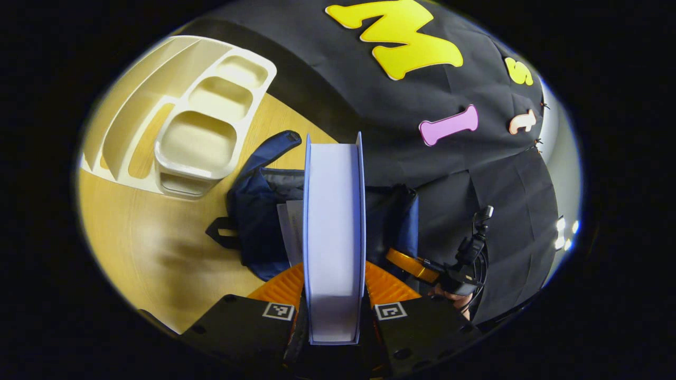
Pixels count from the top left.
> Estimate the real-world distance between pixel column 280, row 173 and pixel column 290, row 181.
0.028 meters
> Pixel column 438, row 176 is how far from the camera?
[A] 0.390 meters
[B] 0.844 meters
[B] 0.844 meters
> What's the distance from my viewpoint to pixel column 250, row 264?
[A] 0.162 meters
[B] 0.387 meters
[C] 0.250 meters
[C] 0.250 meters
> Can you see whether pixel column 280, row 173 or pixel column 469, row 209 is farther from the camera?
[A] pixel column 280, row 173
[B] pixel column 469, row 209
[B] pixel column 469, row 209
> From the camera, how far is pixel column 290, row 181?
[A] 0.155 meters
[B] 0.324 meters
[B] 0.324 meters
